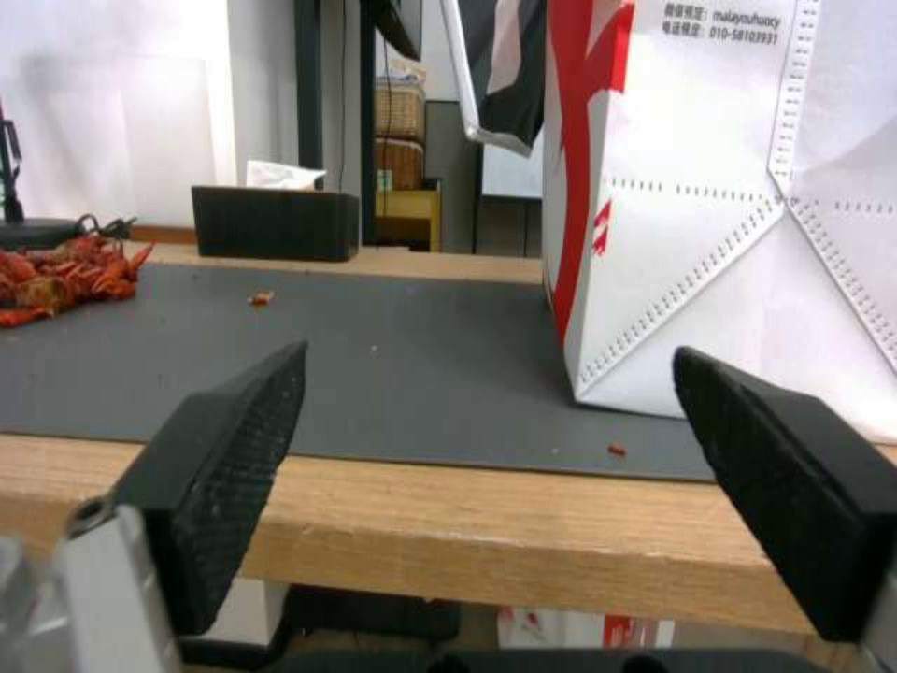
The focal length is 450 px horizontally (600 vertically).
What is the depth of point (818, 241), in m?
0.267
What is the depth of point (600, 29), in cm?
26.5
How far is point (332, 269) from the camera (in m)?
0.655
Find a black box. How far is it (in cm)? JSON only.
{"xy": [241, 221], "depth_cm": 69.5}
